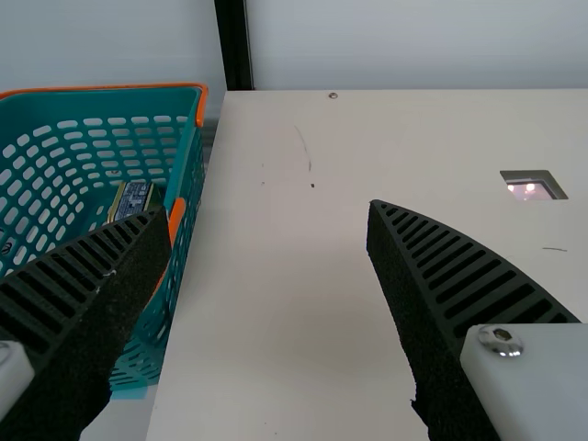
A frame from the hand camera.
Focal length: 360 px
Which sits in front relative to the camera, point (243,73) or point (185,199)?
point (185,199)
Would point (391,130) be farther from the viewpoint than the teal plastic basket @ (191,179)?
yep
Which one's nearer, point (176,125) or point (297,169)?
point (297,169)
